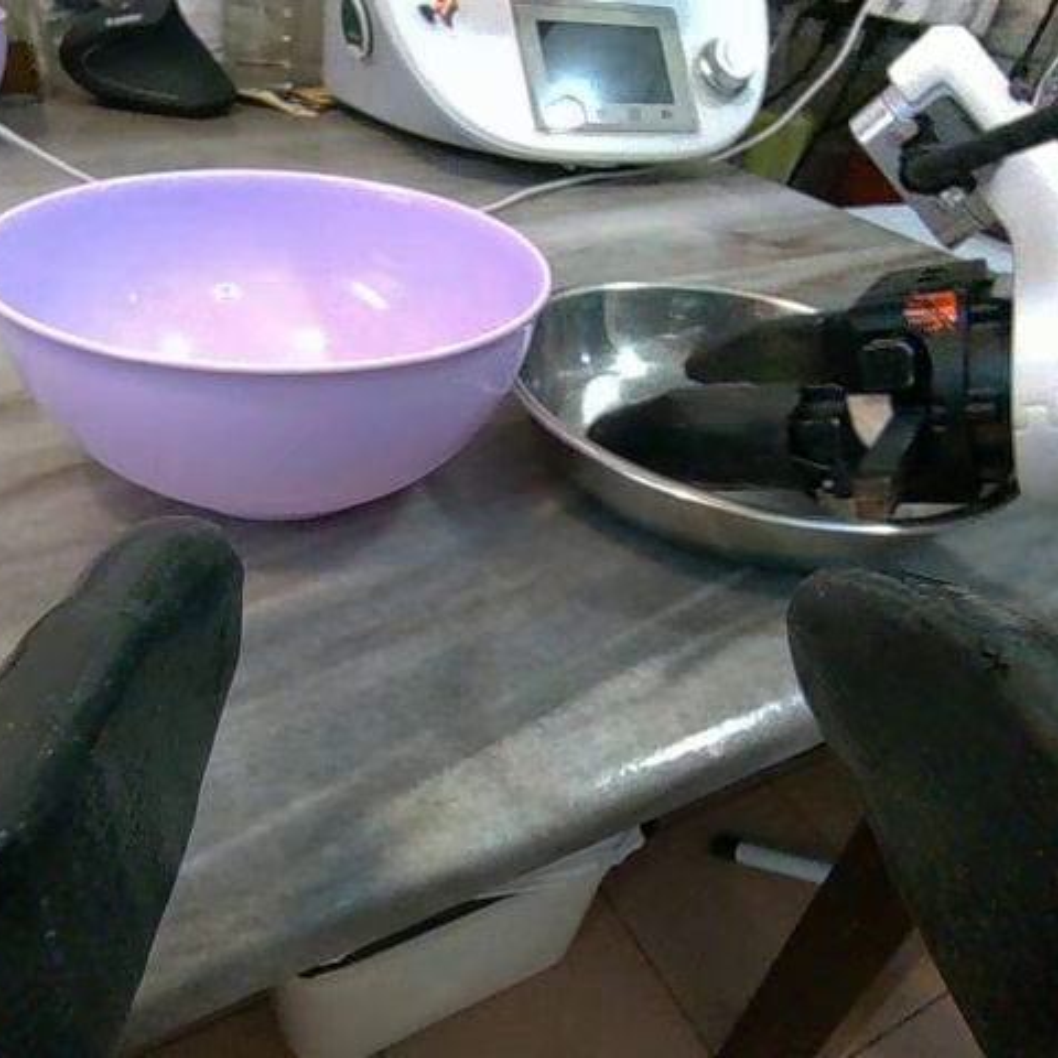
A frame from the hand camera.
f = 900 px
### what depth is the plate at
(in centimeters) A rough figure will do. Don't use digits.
Thirty-two centimetres.

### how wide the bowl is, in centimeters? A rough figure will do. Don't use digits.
Twelve centimetres.

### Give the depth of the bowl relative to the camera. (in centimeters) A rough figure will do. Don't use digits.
Twenty-nine centimetres.

